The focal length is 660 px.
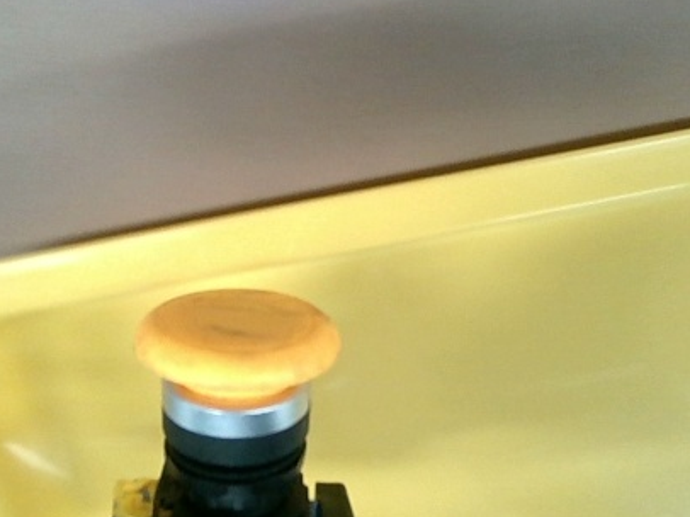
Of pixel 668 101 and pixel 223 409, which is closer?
pixel 223 409

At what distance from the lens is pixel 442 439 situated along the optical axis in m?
0.22

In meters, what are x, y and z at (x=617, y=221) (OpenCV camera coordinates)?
(0.081, -0.011, 0.203)

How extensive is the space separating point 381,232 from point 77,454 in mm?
125

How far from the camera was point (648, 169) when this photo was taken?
0.17 meters

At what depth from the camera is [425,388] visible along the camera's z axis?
0.21m

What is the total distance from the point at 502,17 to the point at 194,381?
0.12 metres

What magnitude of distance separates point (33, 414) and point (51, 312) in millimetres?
33

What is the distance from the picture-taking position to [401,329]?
207 mm

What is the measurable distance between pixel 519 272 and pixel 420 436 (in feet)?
0.21

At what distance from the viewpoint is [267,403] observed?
0.12 m

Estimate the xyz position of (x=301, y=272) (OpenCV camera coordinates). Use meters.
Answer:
(-0.013, 0.004, 0.197)

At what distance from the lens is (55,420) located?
19.9cm

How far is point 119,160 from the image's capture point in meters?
0.18

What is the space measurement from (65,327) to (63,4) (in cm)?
9.1

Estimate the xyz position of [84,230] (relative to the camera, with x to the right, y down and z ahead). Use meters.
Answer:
(-0.075, -0.008, 0.184)

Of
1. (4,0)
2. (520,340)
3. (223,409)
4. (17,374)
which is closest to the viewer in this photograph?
(223,409)

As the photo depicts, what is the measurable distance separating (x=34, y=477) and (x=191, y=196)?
0.10 m

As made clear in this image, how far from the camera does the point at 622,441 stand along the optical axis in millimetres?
230

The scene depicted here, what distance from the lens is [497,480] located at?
0.755 ft

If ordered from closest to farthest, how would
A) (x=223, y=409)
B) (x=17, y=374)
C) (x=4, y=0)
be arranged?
(x=223, y=409)
(x=4, y=0)
(x=17, y=374)

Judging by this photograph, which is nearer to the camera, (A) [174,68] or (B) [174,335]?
(B) [174,335]
